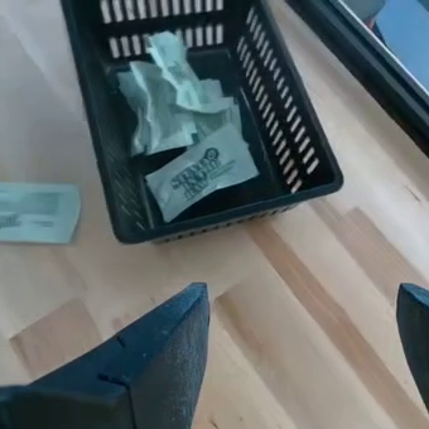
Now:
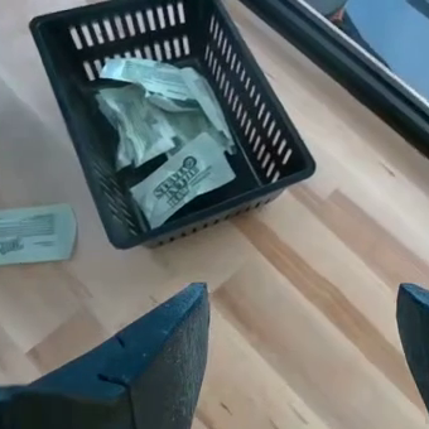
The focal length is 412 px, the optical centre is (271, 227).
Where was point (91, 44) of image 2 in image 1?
[120, 20]
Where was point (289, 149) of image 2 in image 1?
[316, 159]
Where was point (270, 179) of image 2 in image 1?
[290, 187]
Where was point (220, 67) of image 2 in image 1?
[252, 61]
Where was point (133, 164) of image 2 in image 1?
[145, 153]
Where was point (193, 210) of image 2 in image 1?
[205, 212]
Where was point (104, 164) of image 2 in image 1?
[117, 148]
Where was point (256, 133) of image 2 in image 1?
[282, 136]
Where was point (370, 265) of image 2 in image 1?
[382, 291]
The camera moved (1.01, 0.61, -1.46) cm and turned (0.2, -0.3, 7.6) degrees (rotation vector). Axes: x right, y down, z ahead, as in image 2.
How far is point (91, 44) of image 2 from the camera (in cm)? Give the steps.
Match in image 1: (120, 20)
Lens distortion: small
With the camera's turn undone = (120, 20) rotated by (-0.2, 0.3, -7.6) degrees = (97, 44)
Disparity in x = 97 - 91 = 6 px, too small to triangulate
Depth by eye ~ 26.1 cm
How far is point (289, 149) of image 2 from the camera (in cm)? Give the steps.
Match in image 1: (316, 159)
Lens distortion: small
With the camera's turn undone = (316, 159) rotated by (-0.2, 0.3, -7.6) degrees = (309, 155)
Disparity in x = 309 - 289 = 20 px
Pixels from centre = 309 - 271 = 38 px
Depth = (focal length * move right - pixels from centre * move ahead) / disparity = (412 * 1.01 - 38 * (-1.46)) / 20 = (416.12 - (-55.48)) / 20 = 471.6 / 20 = 23.6 cm
